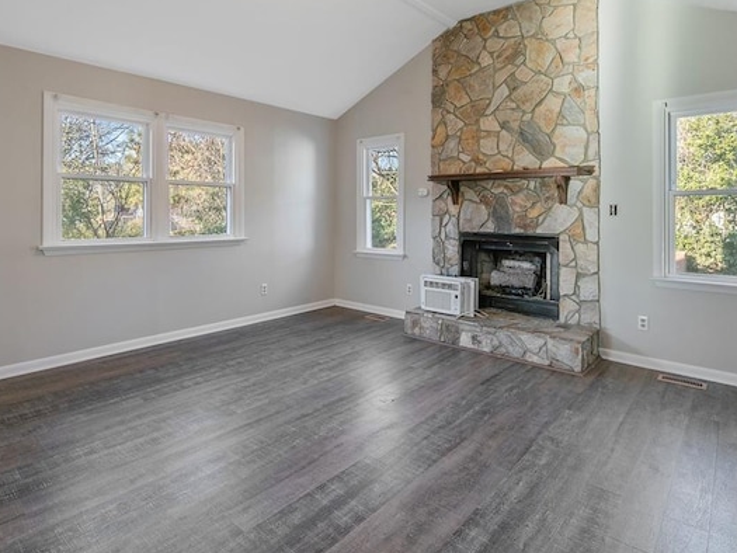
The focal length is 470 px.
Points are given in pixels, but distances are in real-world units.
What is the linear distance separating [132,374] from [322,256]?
313 centimetres

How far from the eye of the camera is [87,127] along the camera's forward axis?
13.6 ft

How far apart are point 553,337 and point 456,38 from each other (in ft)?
11.3

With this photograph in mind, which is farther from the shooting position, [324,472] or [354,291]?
[354,291]

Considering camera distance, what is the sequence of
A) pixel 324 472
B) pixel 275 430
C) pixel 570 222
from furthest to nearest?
1. pixel 570 222
2. pixel 275 430
3. pixel 324 472

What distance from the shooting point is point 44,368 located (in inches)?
154

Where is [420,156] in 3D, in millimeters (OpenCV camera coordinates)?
(623, -1440, 5574)

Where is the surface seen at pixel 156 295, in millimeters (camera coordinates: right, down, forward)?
(-2138, 191, 4693)

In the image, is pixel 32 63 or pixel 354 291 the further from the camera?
pixel 354 291

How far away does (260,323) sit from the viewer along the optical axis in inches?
221

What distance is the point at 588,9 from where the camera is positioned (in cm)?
421

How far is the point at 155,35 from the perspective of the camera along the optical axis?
3.94m

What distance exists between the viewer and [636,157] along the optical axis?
3995 mm

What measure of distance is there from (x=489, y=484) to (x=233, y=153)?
14.4 feet

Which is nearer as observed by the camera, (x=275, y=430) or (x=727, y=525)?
(x=727, y=525)

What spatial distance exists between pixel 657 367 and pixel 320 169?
178 inches

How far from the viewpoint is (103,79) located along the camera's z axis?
162 inches

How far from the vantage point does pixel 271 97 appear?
5450mm

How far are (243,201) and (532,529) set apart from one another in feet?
14.8

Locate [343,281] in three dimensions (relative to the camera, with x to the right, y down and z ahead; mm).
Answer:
(-357, 68, 6574)

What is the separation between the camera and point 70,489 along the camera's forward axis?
2.24 meters

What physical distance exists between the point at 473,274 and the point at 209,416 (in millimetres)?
3306

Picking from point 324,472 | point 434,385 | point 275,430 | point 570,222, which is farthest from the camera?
point 570,222
